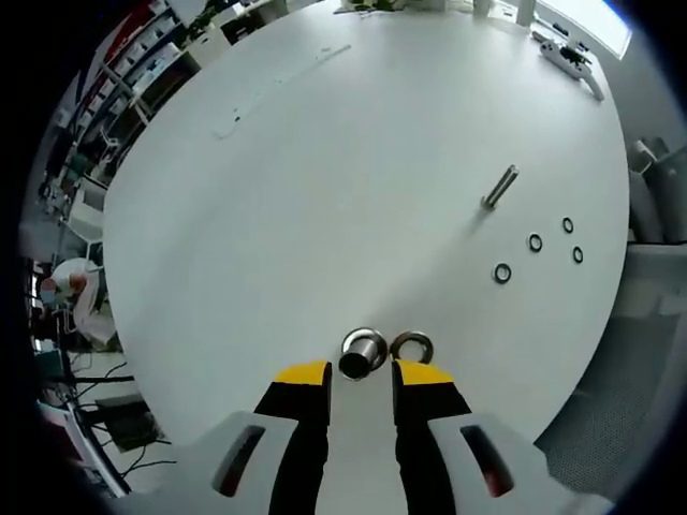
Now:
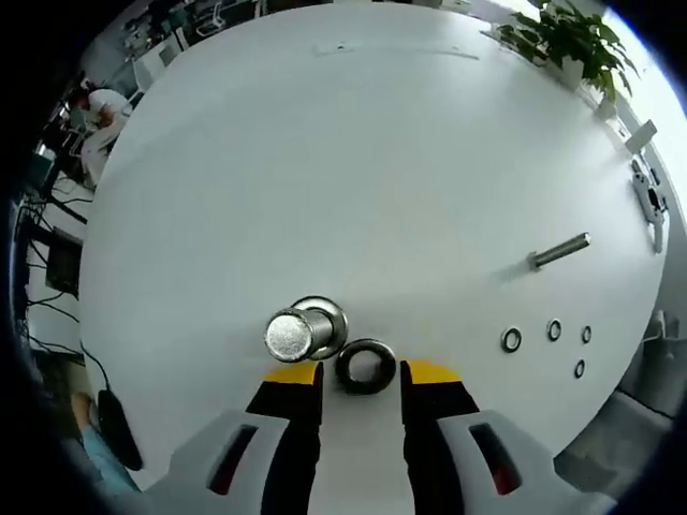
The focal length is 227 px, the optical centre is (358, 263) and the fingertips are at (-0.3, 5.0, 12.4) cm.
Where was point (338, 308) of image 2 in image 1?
[369, 329]
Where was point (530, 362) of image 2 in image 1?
[527, 278]
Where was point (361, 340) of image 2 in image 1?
[398, 337]
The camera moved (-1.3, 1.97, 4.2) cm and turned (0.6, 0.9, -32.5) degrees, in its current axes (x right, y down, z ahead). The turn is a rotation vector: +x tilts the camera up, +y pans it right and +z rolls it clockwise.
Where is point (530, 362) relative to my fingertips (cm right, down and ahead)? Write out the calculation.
In image 1: (527, 278)
Lens distortion: too large to triangulate
Estimated depth ≈ 13.3 cm
Right of the camera ≈ 14.0 cm
Down from the camera ≈ 8.0 cm
Offset = (right, down, depth) − fingertips = (14.0, 8.0, 13.3) − (-0.3, 5.0, 12.4) = (14.3, 3.0, 0.9) cm
Between the fingers? no
